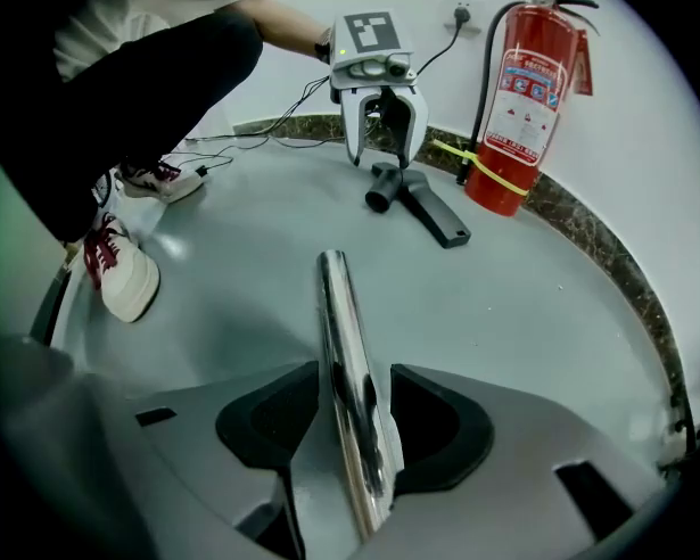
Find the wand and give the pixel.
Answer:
(342, 329)

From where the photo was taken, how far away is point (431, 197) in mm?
246

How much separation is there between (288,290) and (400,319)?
12.0 cm

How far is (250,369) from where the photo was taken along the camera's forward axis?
0.437 feet

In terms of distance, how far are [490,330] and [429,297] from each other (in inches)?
3.08

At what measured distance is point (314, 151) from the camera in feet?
1.47

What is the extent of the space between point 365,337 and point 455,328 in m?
0.09

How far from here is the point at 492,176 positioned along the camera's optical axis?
0.803 feet

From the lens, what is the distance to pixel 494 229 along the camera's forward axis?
252 mm

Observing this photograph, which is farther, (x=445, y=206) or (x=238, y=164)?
(x=238, y=164)

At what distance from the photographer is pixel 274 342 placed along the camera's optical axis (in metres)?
0.15

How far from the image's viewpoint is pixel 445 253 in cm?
21.3

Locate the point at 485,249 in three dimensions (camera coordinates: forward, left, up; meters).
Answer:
(0.220, -0.207, 0.046)

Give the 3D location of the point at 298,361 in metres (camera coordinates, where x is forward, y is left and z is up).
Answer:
(0.139, 0.045, -0.071)

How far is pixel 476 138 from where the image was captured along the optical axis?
0.842ft

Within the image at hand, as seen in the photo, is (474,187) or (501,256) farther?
(474,187)

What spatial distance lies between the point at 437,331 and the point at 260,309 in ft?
0.59

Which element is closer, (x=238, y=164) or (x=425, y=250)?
(x=425, y=250)
